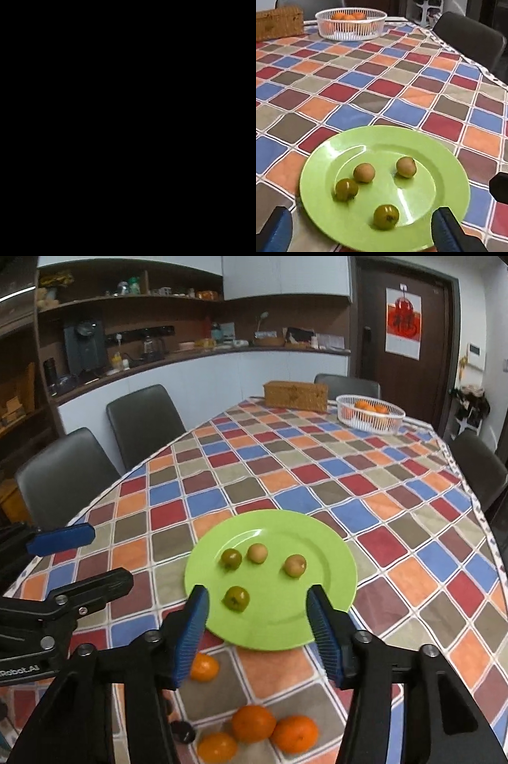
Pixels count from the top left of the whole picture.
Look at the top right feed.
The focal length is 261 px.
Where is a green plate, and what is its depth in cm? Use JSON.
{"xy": [420, 234], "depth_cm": 27.2}
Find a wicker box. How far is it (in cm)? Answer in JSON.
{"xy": [268, 25], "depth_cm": 83.3}
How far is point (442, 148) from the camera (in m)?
0.378
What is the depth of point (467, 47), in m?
0.767
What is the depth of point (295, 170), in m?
0.364
